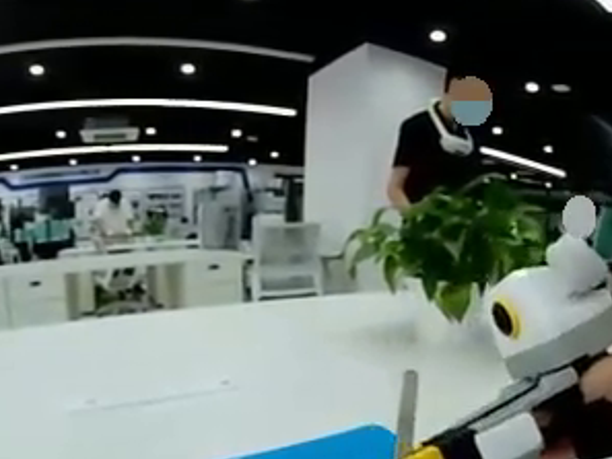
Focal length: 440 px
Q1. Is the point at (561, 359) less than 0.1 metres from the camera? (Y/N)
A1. N

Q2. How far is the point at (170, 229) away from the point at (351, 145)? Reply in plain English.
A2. I get 2.93 metres.

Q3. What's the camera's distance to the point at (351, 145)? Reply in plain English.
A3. That's 3.58 metres.

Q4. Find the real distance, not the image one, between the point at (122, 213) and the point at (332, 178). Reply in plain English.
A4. That's roughly 3.00 metres.

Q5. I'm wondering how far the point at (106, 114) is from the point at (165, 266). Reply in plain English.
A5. roughly 3.13 metres

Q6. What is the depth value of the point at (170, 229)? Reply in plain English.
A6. I'd estimate 5.49 metres.

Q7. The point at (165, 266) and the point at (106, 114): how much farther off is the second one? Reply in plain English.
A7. Close to 1.98 metres.

